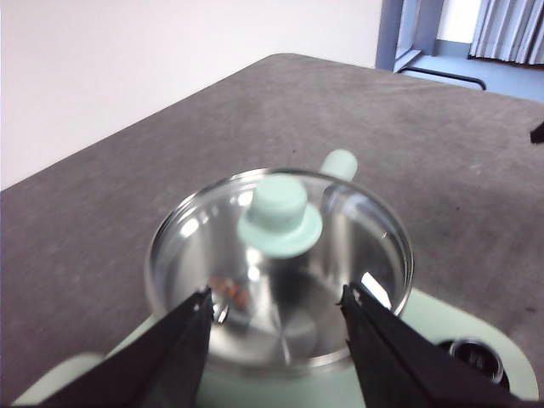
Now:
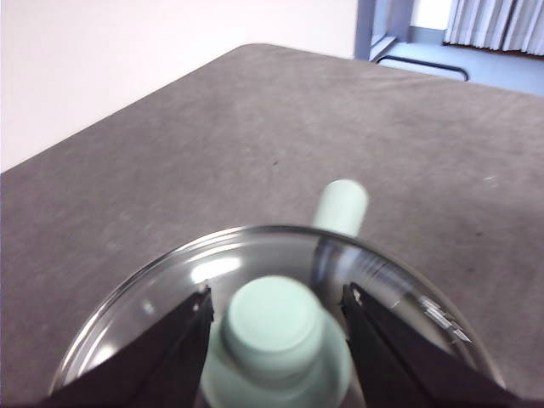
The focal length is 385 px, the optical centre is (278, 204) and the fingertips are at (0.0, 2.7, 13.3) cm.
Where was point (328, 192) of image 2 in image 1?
[329, 157]
